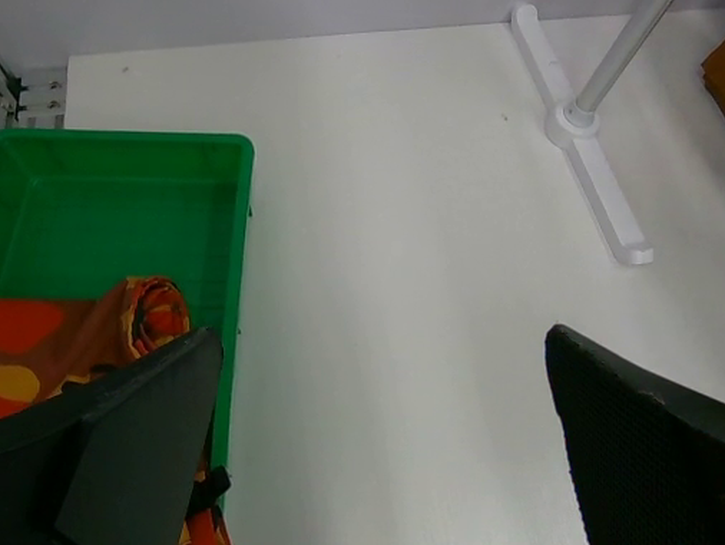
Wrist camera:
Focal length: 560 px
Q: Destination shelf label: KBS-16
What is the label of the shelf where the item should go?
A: KBS-16
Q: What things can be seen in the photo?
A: Green bin, patterned orange cloth, white stand, white table, black gripper fingers
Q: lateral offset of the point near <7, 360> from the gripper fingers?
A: 27 cm to the left
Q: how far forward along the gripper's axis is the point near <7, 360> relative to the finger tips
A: 13 cm
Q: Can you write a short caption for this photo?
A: A gripper hovers over a white table with a green bin holding patterned orange and brown cloth.
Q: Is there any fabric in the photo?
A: Yes
